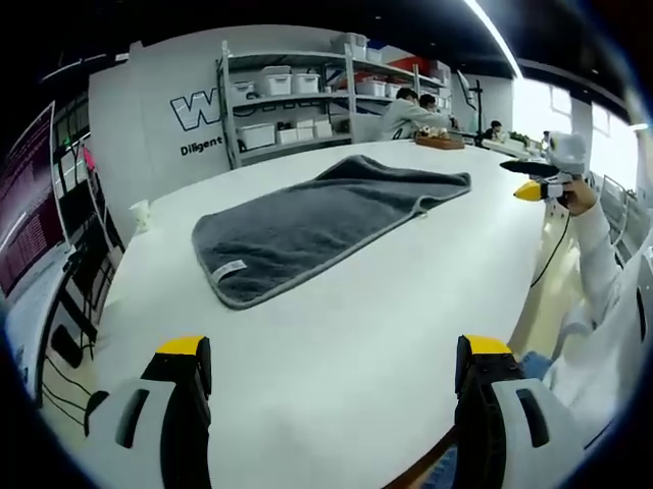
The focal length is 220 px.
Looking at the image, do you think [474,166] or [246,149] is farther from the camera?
[246,149]

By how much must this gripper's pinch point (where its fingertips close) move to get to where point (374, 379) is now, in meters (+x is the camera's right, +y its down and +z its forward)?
(0.040, 0.064, 0.030)

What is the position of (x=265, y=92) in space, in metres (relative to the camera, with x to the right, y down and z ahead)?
(-0.664, -1.569, 1.748)

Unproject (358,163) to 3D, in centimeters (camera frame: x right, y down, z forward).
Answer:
(7.6, -21.9, 55.1)

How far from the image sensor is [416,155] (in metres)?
0.943

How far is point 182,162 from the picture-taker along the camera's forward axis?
1992 millimetres

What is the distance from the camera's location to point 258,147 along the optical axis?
2.192 meters

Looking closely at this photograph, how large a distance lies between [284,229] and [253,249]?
68mm

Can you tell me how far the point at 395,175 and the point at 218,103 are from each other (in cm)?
255.5

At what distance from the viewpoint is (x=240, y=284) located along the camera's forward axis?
257 millimetres

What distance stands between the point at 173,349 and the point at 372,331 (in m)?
0.173

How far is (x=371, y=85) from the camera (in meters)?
2.463

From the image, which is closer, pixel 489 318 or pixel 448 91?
pixel 489 318

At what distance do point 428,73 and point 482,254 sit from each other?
17.731 feet

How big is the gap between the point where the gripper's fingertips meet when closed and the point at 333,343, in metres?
0.080

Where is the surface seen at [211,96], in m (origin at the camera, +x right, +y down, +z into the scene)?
(-1.418, -1.774, 1.838)

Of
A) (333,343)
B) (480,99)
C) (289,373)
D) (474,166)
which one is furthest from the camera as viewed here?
(480,99)

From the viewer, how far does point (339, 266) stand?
289 mm

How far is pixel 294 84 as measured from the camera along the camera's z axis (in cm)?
184.3

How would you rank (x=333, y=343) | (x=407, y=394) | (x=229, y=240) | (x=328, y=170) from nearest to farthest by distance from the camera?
(x=407, y=394) < (x=333, y=343) < (x=229, y=240) < (x=328, y=170)

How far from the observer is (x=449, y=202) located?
44.6cm

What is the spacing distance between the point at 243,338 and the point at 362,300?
13.7cm

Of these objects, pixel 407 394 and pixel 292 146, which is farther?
pixel 292 146

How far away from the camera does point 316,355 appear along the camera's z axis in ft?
0.594

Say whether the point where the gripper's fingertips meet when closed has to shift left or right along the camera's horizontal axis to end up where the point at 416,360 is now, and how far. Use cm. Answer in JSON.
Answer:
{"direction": "right", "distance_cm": 8.1}

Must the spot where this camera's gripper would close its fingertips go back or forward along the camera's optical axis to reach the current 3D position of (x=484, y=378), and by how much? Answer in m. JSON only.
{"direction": "back", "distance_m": 0.068}

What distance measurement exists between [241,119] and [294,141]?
0.757 metres
